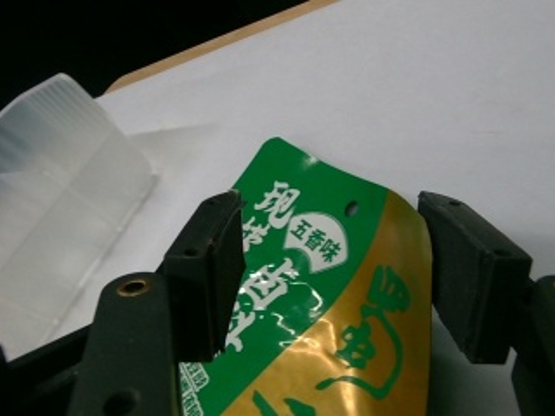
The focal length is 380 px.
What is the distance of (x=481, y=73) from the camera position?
17.9 centimetres

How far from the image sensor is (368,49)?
0.247m

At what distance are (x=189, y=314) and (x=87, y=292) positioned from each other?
0.214m

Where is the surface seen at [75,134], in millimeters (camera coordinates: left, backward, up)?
(172, -329, 63)

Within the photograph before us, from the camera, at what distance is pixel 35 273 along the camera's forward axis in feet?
0.785

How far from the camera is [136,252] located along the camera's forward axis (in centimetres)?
25.6

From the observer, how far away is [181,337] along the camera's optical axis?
78 millimetres

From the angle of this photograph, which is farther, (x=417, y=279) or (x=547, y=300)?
(x=417, y=279)

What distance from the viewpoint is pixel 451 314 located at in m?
0.084

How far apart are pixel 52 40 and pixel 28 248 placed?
1304 mm

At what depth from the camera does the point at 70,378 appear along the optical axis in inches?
2.65

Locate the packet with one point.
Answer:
(319, 293)

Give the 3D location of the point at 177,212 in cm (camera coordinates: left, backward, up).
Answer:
(6.6, -25.6, -0.3)

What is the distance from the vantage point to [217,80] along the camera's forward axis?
361 mm

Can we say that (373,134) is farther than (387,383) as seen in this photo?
Yes

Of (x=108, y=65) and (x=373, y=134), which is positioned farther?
(x=108, y=65)

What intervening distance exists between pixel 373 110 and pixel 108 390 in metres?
0.191

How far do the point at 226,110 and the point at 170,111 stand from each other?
94mm
